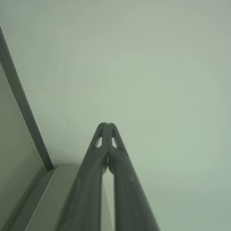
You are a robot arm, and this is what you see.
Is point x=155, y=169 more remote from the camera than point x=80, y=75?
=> yes
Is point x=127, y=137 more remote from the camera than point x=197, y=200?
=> no
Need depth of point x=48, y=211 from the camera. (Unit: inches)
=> Looks like 22.2 inches.
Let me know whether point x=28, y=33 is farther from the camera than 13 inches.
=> yes
